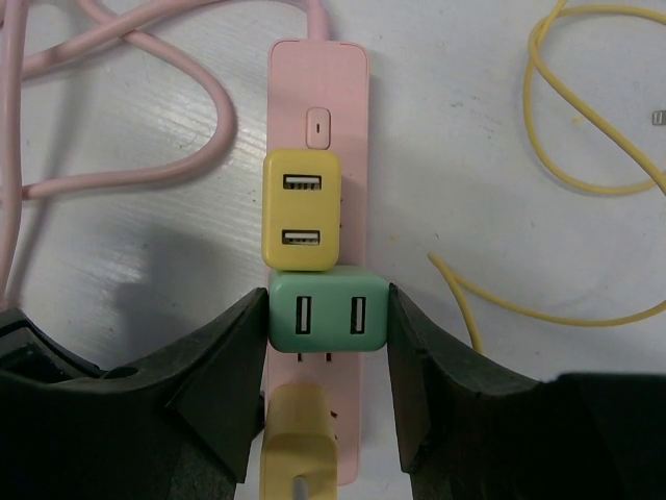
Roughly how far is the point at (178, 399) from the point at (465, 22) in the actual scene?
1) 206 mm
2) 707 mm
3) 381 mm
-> 1
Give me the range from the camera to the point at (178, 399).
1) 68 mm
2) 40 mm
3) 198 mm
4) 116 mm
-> 1
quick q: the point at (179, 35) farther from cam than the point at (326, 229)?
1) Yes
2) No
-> 1
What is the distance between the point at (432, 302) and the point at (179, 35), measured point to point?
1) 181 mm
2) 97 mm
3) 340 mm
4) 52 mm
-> 1
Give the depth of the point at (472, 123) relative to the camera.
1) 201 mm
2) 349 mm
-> 1
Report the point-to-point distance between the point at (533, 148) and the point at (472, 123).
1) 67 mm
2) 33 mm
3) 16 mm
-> 2
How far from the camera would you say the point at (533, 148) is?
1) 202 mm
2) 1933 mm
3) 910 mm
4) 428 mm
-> 1
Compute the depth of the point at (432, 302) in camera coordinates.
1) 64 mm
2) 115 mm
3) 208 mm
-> 3
